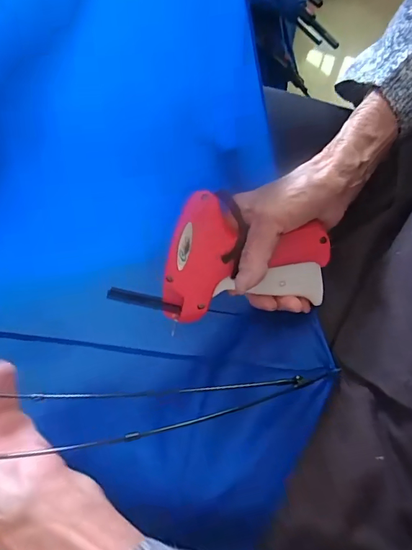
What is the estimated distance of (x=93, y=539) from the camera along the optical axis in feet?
0.696

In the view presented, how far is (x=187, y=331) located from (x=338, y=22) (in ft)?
3.485

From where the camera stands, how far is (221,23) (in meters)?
0.330

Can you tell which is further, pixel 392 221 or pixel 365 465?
pixel 392 221

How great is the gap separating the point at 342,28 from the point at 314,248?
1024mm

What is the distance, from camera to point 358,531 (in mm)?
260

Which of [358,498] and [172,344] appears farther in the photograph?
[172,344]

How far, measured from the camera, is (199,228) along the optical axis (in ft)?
0.955

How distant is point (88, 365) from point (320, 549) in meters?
0.214

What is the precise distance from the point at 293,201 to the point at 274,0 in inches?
24.96

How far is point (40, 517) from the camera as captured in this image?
0.689ft

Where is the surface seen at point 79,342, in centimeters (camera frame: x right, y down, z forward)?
(-10.7, 5.7, 33.1)

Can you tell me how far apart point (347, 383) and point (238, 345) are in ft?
0.282

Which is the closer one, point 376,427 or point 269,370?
point 376,427

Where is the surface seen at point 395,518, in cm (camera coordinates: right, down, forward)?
(12.3, 15.8, 25.6)

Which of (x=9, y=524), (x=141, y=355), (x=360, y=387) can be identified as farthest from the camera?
(x=141, y=355)

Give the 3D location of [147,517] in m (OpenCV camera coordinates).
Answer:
(-0.039, 0.161, 0.262)

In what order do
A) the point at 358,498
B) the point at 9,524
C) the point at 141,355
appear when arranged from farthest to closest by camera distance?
1. the point at 141,355
2. the point at 358,498
3. the point at 9,524

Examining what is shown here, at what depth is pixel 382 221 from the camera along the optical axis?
0.316 metres

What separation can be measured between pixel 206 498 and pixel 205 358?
9.9 centimetres

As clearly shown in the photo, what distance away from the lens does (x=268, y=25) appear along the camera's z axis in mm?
811

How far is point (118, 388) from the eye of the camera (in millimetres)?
314

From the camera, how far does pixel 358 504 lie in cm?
26.3
